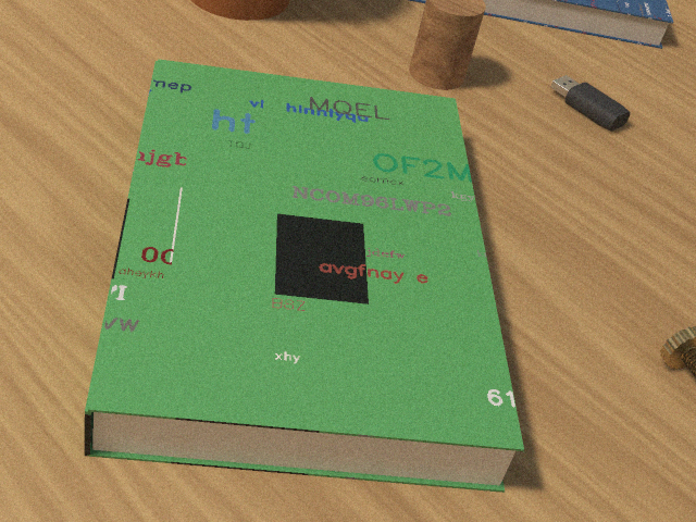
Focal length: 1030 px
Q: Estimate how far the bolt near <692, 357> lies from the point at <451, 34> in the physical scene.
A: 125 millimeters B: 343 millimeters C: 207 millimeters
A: C
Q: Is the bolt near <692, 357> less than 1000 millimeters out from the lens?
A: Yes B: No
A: A
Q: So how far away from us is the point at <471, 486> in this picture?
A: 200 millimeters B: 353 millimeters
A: B
